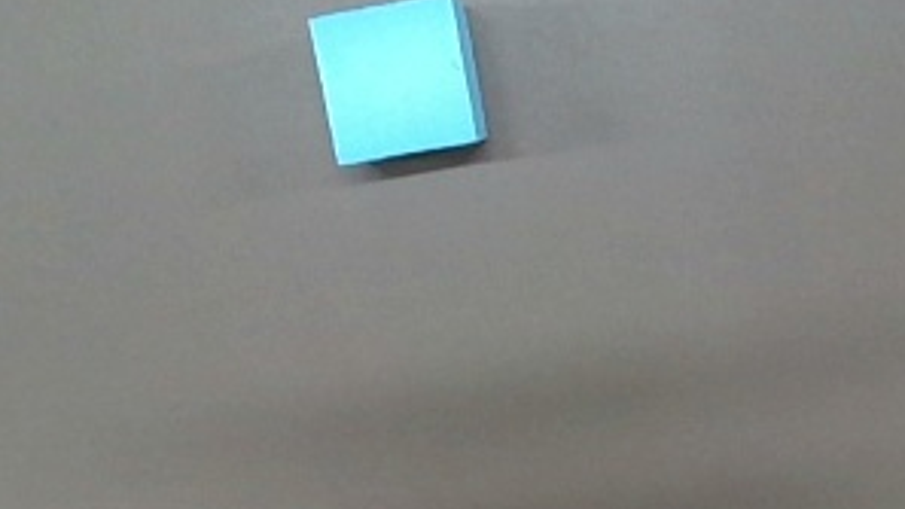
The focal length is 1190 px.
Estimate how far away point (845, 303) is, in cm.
56.1
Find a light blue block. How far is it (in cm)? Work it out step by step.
Pixel: (394, 62)
Opposite edges: (384, 3), (412, 153)
Span in pixels = sqrt((412 - 384)^2 + (153 - 3)^2) = 153 px
True span ≈ 6.3 cm
Depth = focal length * true span / span in pixels = 1190 * 6.3 / 153 = 49.0 cm
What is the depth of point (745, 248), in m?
0.556
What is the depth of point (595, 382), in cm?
57.2
